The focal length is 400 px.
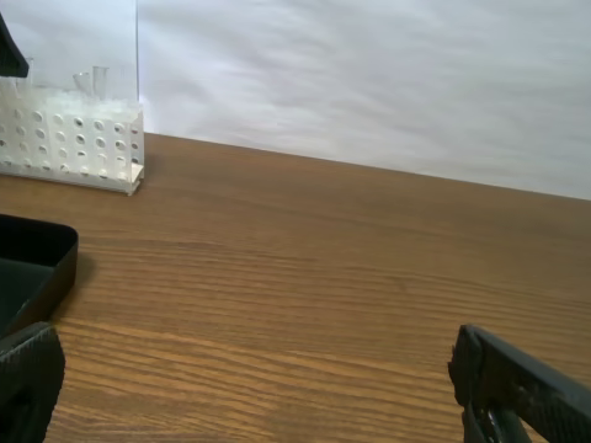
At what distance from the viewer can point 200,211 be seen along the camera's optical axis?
452mm

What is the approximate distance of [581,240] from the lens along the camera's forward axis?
56.5 cm

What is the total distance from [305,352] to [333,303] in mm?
66

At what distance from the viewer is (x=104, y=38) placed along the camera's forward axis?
53.6 centimetres

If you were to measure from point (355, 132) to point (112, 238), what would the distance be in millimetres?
386

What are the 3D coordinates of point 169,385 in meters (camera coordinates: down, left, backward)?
(0.111, 0.085, -0.263)

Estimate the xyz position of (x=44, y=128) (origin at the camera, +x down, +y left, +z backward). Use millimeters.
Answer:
(-101, 272, -413)

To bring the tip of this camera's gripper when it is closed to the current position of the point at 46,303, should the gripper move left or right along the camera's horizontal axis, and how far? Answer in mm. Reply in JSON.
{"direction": "left", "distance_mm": 165}

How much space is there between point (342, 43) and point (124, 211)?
0.357 m

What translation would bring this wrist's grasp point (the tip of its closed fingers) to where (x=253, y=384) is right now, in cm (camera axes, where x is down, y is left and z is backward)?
(8.3, 2.0, -18.0)

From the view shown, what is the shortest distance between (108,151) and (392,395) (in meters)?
0.369

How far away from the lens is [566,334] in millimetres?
396

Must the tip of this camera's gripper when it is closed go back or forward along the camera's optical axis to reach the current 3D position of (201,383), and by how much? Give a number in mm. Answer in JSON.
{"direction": "forward", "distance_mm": 172}

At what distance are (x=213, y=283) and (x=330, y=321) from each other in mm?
108

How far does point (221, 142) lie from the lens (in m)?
0.618

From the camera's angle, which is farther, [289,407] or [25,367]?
[289,407]

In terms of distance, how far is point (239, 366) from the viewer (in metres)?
0.289

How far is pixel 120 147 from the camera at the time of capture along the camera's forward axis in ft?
1.411

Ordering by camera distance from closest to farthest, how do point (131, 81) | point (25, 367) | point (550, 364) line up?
point (25, 367)
point (550, 364)
point (131, 81)

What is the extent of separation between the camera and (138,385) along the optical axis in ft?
0.848

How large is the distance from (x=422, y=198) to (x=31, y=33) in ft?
1.943

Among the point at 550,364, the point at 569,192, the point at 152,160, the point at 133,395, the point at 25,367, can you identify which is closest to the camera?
the point at 25,367

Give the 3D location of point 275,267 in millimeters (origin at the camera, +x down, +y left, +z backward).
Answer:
(45, 21, -393)

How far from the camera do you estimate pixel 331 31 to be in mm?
538

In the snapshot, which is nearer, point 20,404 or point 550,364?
point 20,404

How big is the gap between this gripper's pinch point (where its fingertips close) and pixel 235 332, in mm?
226

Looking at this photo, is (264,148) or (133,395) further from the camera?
(264,148)
